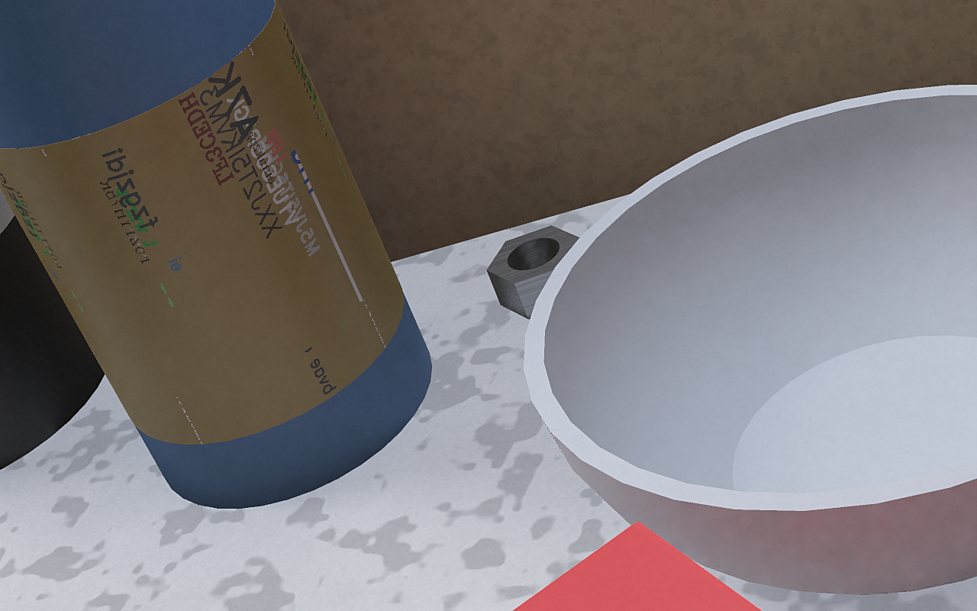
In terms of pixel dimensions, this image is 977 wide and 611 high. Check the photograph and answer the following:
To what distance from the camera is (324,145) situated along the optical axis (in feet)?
0.918

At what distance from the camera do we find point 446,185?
338 millimetres

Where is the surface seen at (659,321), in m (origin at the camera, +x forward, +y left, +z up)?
(0.265, -0.027, -0.002)

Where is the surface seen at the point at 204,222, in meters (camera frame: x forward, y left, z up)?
(0.264, 0.044, 0.013)

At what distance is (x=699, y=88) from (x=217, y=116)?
0.106m

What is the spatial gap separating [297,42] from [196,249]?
0.231 ft

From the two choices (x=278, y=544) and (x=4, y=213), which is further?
(x=4, y=213)

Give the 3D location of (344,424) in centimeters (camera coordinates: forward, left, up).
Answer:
(28.9, 2.5, -2.0)

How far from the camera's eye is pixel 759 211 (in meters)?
0.271

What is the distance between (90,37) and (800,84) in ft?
0.464

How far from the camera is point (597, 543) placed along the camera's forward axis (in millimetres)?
256

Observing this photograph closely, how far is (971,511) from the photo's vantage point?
192mm

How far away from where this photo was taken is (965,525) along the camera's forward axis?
0.193 metres

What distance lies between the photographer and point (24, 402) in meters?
0.331

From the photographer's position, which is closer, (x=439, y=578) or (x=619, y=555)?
(x=619, y=555)

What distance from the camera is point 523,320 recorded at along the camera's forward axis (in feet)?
1.029

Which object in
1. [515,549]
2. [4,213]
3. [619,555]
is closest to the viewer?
[619,555]

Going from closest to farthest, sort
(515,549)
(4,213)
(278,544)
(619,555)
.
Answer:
(619,555) → (515,549) → (278,544) → (4,213)

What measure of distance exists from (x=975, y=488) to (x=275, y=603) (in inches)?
4.81

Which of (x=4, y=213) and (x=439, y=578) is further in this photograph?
(x=4, y=213)

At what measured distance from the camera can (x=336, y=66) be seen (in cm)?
32.4

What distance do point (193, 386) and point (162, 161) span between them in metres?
0.041

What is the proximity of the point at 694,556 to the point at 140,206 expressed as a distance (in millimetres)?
103
